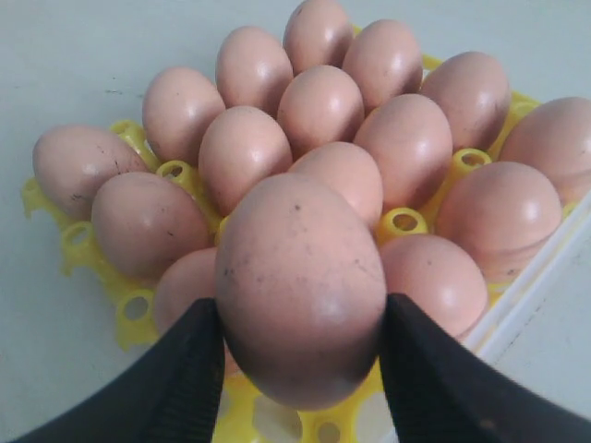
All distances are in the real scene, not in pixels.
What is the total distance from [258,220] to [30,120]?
0.295 m

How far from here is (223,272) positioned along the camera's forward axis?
10.4 cm

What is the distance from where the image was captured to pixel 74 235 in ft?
0.649

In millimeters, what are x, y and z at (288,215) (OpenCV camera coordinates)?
(-1, 3, 101)

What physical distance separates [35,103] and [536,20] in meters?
0.391

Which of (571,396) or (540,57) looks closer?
(571,396)

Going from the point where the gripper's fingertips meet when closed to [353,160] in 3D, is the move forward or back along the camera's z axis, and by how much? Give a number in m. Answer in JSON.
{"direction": "forward", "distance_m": 0.047}

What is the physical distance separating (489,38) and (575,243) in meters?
0.197

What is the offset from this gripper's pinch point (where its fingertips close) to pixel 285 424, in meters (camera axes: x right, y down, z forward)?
(-0.004, 0.042, 0.036)

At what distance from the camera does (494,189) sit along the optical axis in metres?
0.160

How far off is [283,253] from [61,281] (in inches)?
7.17

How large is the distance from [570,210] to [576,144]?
26 millimetres

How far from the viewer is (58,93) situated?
1.139ft

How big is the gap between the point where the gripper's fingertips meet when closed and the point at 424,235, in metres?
0.056

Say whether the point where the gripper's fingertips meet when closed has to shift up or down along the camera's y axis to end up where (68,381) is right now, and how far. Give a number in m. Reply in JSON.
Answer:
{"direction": "down", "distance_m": 0.044}

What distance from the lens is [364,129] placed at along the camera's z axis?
19.1 centimetres

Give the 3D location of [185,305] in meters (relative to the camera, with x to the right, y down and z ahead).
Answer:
(-0.033, 0.031, 0.140)

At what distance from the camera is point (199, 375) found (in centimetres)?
9.5

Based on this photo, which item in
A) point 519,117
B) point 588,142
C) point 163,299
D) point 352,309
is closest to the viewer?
point 352,309

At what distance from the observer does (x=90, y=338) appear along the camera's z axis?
0.212 m

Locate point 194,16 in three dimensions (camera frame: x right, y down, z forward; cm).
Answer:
(-8.9, -16.8, 41.1)

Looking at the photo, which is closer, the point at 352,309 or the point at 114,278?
the point at 352,309

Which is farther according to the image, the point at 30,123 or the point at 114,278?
the point at 30,123

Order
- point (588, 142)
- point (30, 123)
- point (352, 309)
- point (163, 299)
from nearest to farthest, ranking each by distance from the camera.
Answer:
point (352, 309)
point (163, 299)
point (588, 142)
point (30, 123)

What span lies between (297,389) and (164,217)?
0.296 feet

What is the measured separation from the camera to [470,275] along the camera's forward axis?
0.453ft

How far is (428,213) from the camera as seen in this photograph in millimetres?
188
